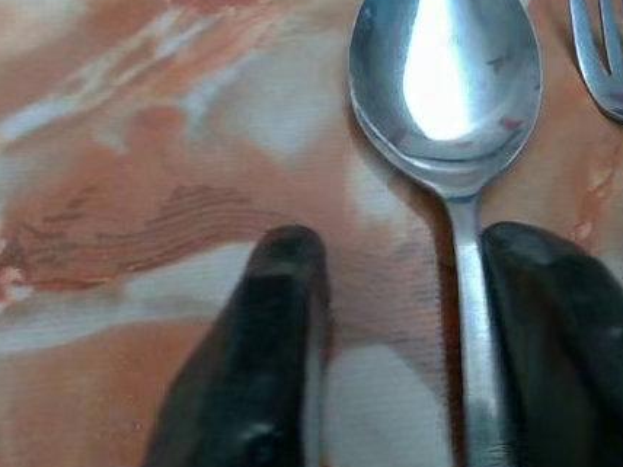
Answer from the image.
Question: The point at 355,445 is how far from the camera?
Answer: ~9.4 cm

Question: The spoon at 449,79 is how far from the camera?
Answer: ~12.6 cm

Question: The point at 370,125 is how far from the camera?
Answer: ~12.7 cm

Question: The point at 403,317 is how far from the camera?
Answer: ~10.5 cm

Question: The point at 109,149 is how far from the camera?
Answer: ~13.4 cm

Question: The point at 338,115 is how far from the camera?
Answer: ~13.2 cm

